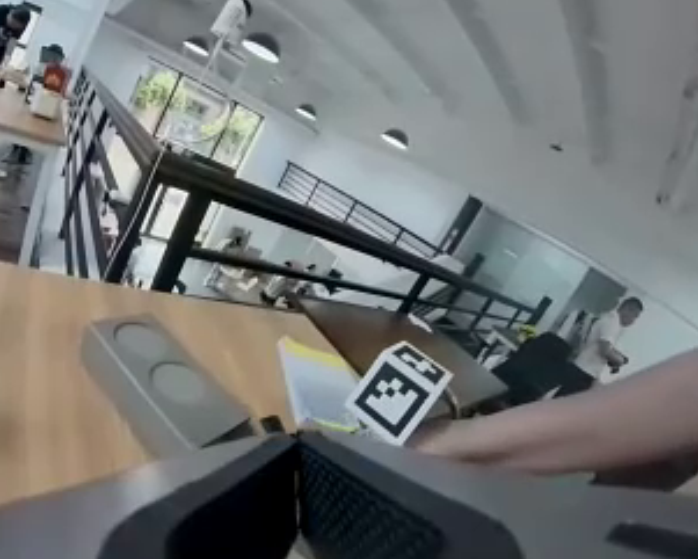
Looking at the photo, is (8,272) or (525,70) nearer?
(8,272)

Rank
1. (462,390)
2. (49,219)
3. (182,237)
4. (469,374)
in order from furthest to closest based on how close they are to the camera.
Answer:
1. (49,219)
2. (469,374)
3. (462,390)
4. (182,237)

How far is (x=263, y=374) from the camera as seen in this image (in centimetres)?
67.9

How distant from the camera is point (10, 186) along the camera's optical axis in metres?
1.928

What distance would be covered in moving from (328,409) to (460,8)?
171.14 inches

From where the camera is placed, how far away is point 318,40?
5.122m

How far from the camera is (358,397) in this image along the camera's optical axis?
1.078ft

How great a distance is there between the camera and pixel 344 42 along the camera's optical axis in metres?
4.982

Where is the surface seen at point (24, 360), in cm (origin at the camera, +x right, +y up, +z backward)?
(-43.2, -12.0, -35.0)

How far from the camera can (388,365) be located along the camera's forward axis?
0.333m

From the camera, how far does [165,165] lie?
0.745 meters

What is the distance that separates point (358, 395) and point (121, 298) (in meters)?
0.537

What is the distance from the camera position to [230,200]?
0.929 meters

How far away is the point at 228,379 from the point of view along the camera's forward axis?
60.3 centimetres

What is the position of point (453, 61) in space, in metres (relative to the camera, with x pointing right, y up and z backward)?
(1.553, 3.022, -4.423)

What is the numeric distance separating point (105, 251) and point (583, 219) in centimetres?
601.9

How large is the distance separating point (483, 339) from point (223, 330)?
2.875 metres

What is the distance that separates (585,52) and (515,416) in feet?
13.285

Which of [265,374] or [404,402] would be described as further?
[265,374]

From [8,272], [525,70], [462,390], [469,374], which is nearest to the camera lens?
[8,272]

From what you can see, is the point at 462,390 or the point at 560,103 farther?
the point at 560,103

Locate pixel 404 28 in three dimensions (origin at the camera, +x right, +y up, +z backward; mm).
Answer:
(855, 3357, -4135)

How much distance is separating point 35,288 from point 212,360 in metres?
0.349
